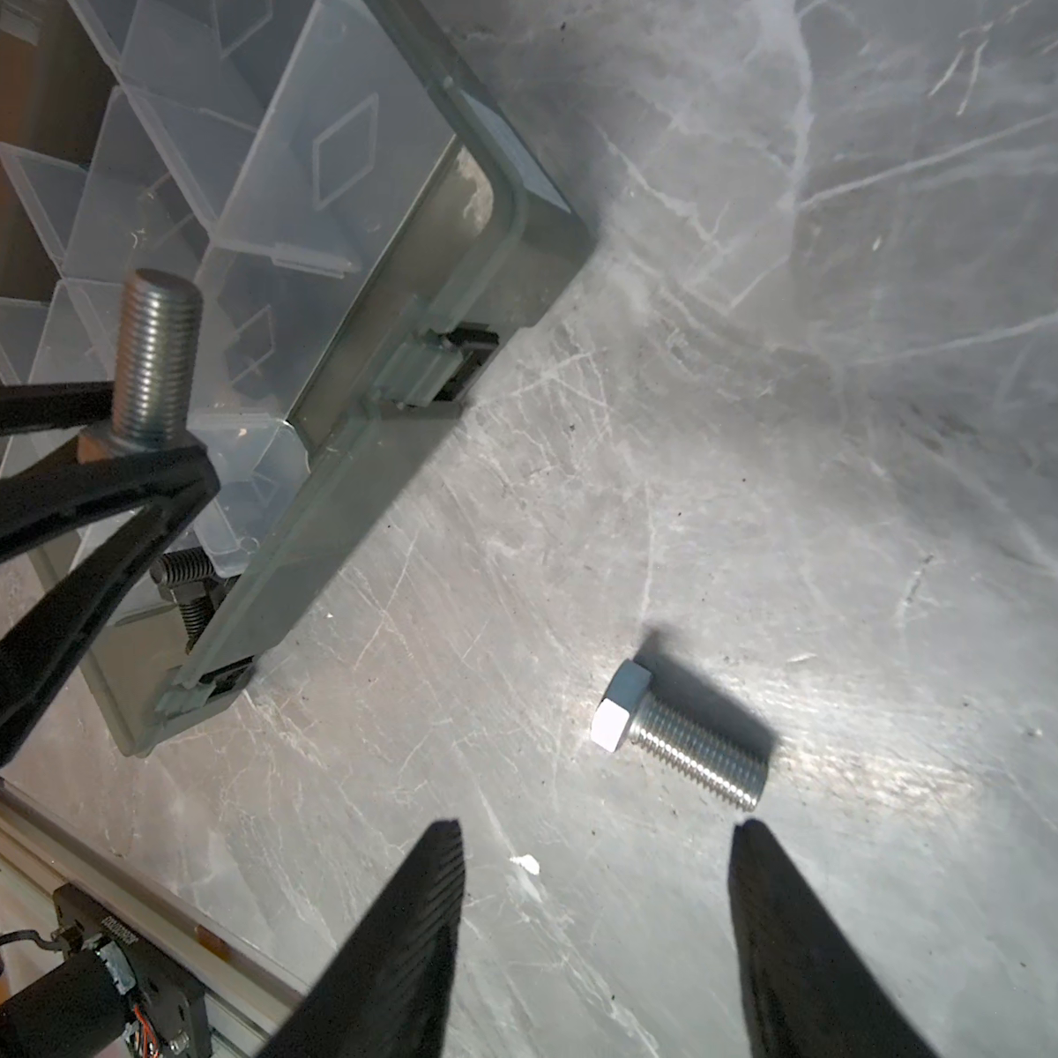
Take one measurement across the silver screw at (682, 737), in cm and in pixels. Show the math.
True size: about 4.9 cm
Edge pixels: (603, 697), (764, 778)
Apparent size = sqrt((764 - 603)^2 + (778 - 697)^2) = 180 px
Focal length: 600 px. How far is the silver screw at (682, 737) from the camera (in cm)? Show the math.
Distance from the camera = focal length * true size / apparent size = 600 * 4.9 / 180 = 16.3 cm
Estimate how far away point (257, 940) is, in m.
0.341
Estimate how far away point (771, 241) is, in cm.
15.1
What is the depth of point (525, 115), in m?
0.179
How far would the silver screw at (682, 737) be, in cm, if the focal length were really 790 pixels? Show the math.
Distance from the camera = focal length * true size / apparent size = 790 * 4.9 / 180 = 21.5 cm
